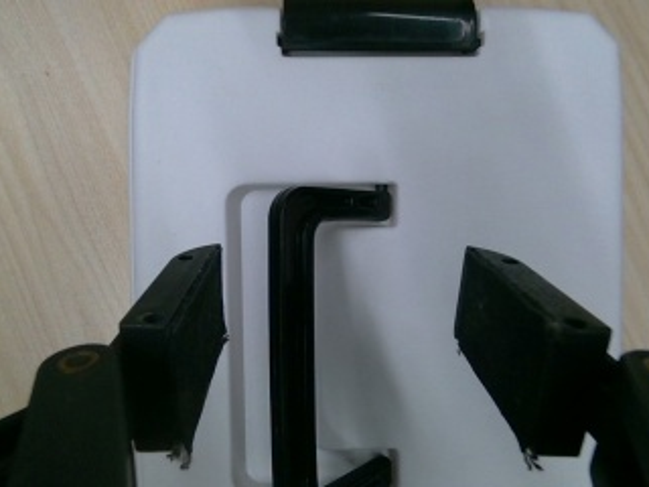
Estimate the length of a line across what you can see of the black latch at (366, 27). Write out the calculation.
Real size ≈ 6.7 cm
Endpoints: (280, 27), (477, 27)
Size in the image = 477 - 280 = 197 px
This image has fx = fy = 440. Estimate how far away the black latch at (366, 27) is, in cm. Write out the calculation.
Distance = focal length · real size / size in the image = 440 · 6.7 / 197 = 15.0 cm
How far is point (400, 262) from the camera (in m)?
0.152
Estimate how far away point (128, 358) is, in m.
0.069
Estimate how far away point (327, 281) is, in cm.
15.1
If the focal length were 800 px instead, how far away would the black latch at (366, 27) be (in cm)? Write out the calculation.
Distance = focal length · real size / size in the image = 800 · 6.7 / 197 = 27.2 cm
